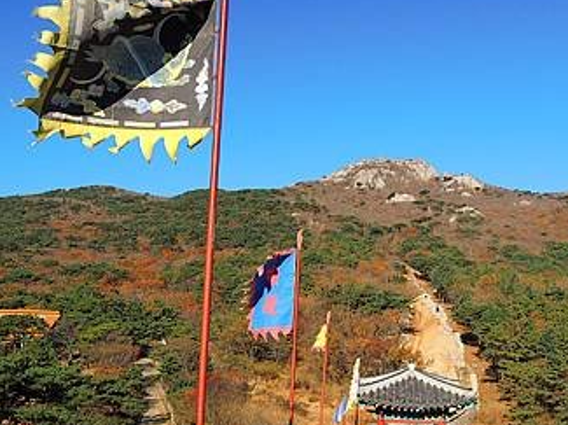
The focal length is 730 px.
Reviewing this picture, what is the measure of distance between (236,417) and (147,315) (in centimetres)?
1290

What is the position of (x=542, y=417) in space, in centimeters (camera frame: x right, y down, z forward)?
(1316, 1038, 3527)

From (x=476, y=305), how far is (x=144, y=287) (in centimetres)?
2683

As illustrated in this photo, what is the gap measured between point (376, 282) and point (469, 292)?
8031mm

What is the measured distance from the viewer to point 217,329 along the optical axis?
4969 cm

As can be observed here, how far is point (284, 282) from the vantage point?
337 inches

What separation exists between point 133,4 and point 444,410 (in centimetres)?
2381

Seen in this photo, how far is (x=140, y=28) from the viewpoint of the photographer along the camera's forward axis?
561 cm

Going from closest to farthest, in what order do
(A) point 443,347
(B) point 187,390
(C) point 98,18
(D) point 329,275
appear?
(C) point 98,18 < (B) point 187,390 < (A) point 443,347 < (D) point 329,275

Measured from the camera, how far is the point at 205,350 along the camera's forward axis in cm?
517

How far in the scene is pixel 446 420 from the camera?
26.6 meters

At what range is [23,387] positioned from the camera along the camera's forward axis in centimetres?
2534

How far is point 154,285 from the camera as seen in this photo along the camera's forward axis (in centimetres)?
6085

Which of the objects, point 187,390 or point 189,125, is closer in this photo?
point 189,125

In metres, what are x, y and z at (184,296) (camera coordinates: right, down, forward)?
(-7.70, 6.60, 57.31)

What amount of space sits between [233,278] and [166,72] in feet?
178

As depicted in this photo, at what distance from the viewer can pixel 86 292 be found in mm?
48872

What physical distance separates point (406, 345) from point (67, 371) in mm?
26916

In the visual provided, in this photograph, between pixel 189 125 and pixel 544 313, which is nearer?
pixel 189 125

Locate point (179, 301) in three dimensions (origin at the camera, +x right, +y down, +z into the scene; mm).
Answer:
(-7867, 6795, 55567)

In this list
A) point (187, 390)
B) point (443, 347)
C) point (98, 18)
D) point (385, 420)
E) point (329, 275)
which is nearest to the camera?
point (98, 18)

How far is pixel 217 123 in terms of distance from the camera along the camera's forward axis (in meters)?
5.64

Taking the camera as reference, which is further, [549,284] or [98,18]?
[549,284]
